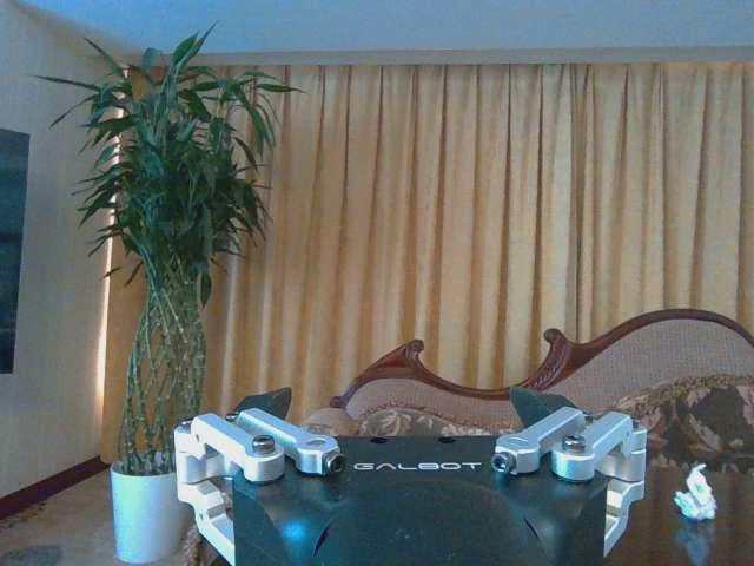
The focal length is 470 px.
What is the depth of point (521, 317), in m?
2.36
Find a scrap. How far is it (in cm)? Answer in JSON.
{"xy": [695, 494], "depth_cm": 53.3}
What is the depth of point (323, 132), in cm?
254.7
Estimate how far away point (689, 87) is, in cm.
236.8
